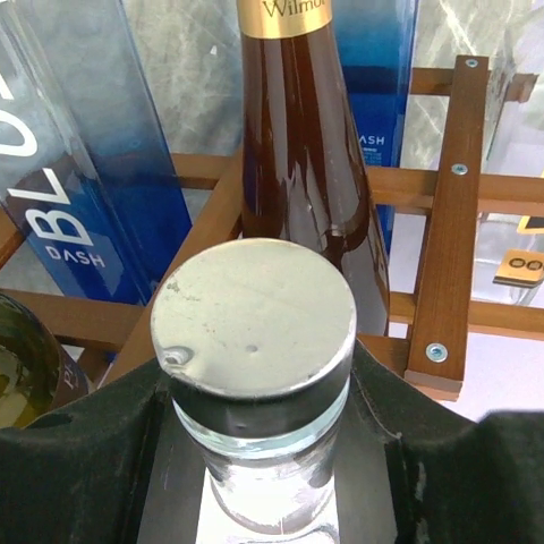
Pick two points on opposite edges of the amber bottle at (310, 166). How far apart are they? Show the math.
True span ≈ 4.8 cm
Edges: (243, 181), (362, 155)
Span in pixels = √((362 - 243)² + (181 - 155)²) = 122 px
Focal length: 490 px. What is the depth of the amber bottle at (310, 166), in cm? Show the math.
Distance from the camera = focal length · true span / span in pixels = 490 · 4.8 / 122 = 19.3 cm
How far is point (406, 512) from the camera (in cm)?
5.4
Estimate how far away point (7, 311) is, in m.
0.168
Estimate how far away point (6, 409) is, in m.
0.156
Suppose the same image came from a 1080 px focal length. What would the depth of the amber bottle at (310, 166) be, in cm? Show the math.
Distance from the camera = focal length · true span / span in pixels = 1080 · 4.8 / 122 = 42.5 cm
